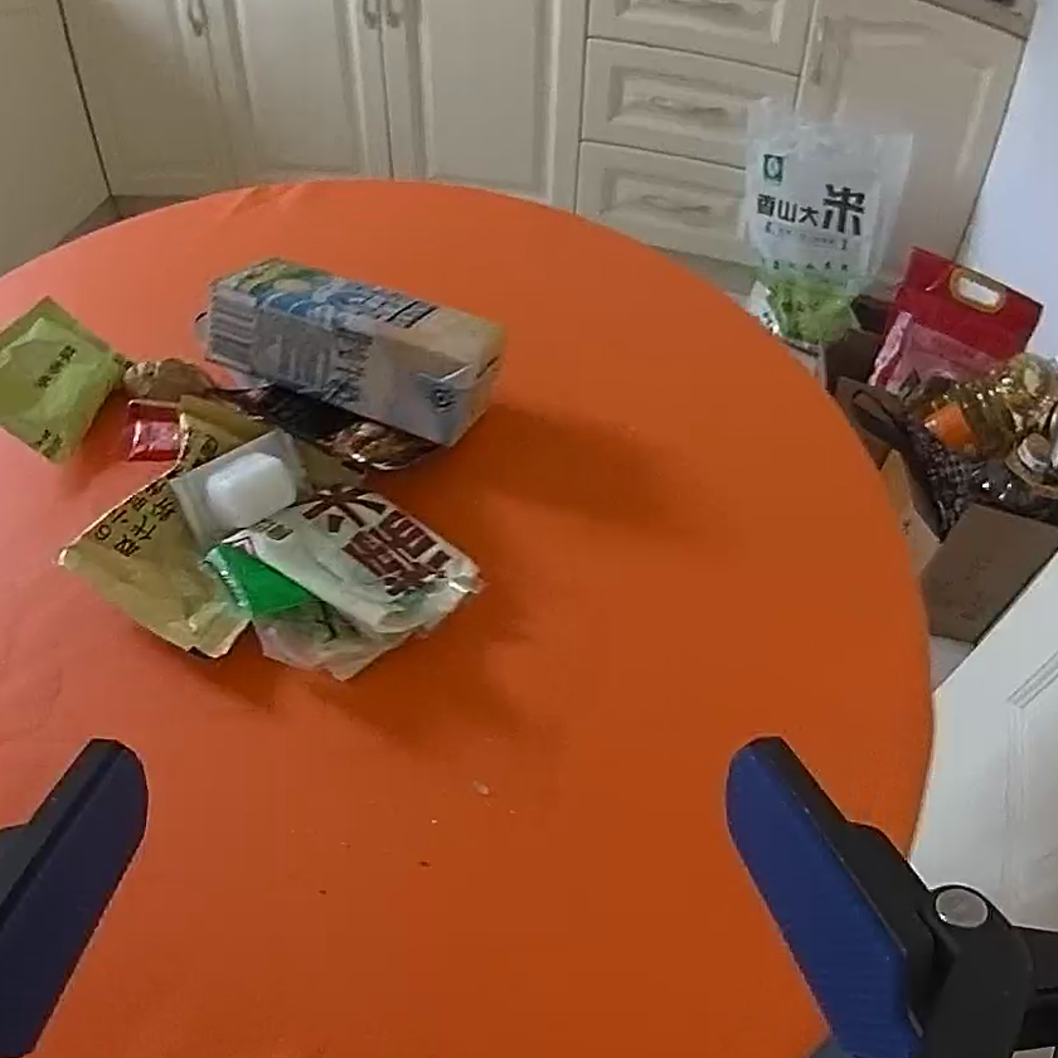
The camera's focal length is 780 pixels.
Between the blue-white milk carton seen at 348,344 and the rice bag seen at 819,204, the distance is 1.276 meters.
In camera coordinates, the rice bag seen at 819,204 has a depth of 1.192 meters.
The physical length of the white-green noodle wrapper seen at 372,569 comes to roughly 0.067 meters.
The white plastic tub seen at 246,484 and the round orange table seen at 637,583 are 0.141 meters apart.
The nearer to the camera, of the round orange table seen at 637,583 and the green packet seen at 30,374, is the round orange table.
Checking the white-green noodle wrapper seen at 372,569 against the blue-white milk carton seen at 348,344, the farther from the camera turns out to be the blue-white milk carton.
